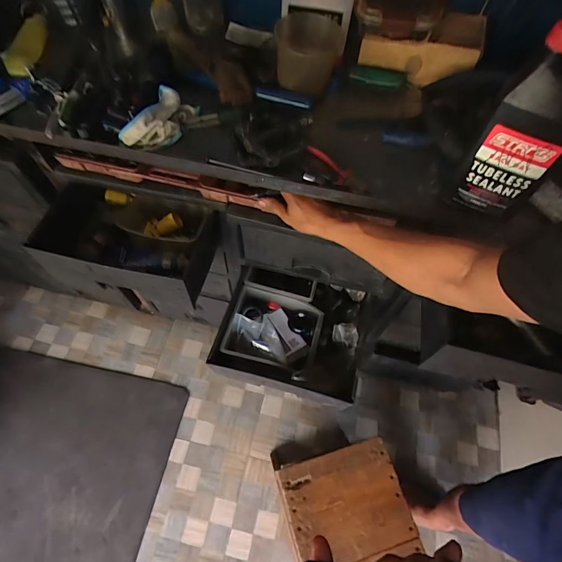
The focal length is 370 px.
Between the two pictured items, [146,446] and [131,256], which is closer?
[131,256]

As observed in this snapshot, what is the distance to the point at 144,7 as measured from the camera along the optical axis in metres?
0.71

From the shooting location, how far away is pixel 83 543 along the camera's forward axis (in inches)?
41.30

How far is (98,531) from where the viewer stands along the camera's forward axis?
1.06m

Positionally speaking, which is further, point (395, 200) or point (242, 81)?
point (242, 81)

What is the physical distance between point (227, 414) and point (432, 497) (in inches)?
27.22

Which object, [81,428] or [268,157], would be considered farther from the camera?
[81,428]

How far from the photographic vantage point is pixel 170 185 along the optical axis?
0.69m

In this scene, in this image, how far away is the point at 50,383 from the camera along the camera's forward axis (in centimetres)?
123.1

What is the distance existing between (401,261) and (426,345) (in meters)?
0.28

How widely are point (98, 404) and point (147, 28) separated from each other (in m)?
1.08

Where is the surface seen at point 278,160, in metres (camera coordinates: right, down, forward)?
(-0.005, -0.190, 0.575)

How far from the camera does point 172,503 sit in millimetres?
1115

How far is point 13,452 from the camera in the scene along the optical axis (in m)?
1.14

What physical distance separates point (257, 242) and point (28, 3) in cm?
67.0

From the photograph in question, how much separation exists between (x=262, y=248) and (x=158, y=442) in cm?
80.9

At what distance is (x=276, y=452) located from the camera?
1.15 metres

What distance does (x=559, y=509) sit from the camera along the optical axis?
1.603 ft

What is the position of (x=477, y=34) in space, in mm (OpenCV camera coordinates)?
(360, -451, 669)

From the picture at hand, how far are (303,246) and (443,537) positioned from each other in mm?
1116

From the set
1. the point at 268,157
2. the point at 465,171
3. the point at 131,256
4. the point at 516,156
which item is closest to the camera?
the point at 516,156

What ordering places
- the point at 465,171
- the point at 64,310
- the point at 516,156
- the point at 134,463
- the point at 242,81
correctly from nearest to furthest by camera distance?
the point at 516,156 → the point at 465,171 → the point at 242,81 → the point at 134,463 → the point at 64,310

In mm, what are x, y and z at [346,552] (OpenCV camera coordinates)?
(134, 559, 752)
